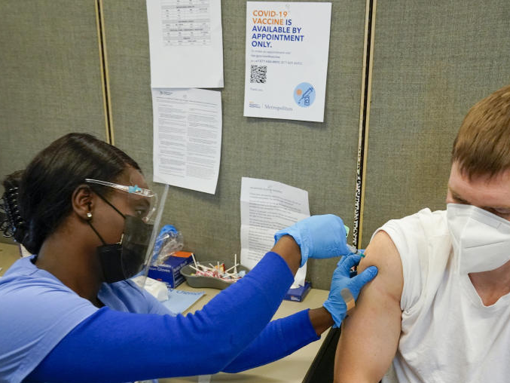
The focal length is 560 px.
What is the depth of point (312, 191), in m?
1.277
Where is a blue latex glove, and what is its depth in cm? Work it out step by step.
Position in the image: (318, 237)
Endpoints: (275, 234), (345, 239)
Apparent span = sqrt((345 - 275)**2 + (239 - 234)**2) = 70 px
Physical span ~ 12.5 cm
Depth = focal length * physical span / apparent span = 560 * 12.5 / 70 = 100.0 cm
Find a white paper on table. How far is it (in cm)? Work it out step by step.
Position in the image: (268, 218)
Endpoints: (251, 268), (273, 181)
Apparent span = sqrt((273 - 251)**2 + (268 - 181)**2) = 90 px
Physical span ~ 21.3 cm
Depth = focal length * physical span / apparent span = 560 * 21.3 / 90 = 132.5 cm
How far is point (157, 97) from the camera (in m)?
1.329
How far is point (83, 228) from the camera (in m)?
0.837
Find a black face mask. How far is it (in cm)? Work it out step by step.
Position in the image: (124, 249)
Endpoints: (110, 283), (138, 218)
Apparent span = sqrt((138 - 110)**2 + (283 - 218)**2) = 71 px
Physical span ~ 11.1 cm
Depth = focal length * physical span / apparent span = 560 * 11.1 / 71 = 87.5 cm
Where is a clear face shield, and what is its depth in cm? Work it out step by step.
Position in the image: (132, 233)
Endpoints: (119, 280), (141, 188)
Apparent span = sqrt((141 - 119)**2 + (280 - 188)**2) = 95 px
Physical span ~ 15.1 cm
Depth = focal length * physical span / apparent span = 560 * 15.1 / 95 = 89.0 cm
